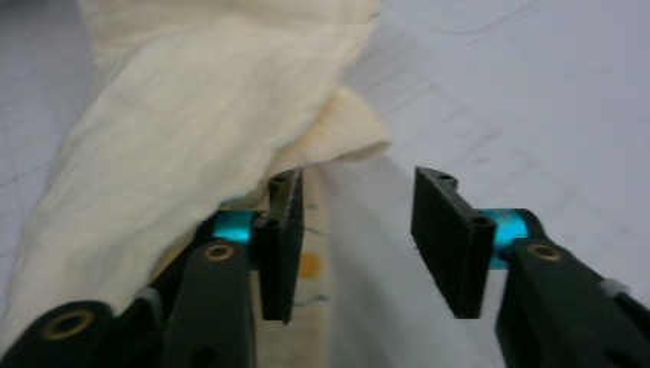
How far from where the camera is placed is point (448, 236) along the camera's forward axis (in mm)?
79

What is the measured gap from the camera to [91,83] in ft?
0.613

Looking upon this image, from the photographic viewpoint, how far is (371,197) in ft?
0.449

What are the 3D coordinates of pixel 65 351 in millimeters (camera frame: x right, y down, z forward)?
(-36, 24, 46)

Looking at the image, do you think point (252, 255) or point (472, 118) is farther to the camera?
point (472, 118)

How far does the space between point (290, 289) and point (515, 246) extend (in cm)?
5.0

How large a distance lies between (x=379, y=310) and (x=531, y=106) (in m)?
0.121

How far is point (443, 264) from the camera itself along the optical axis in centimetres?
8.2

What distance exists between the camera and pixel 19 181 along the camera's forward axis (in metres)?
0.153

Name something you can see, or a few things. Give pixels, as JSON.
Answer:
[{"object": "cloth", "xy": [190, 108]}]

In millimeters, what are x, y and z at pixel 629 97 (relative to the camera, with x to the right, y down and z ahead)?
(144, -41, 156)

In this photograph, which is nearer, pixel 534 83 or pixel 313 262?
pixel 313 262

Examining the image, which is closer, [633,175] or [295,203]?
[295,203]

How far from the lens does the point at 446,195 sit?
82 mm

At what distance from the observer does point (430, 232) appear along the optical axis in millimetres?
90

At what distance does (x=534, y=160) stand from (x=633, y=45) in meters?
0.102

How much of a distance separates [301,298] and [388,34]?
0.509ft

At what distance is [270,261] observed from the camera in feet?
0.235
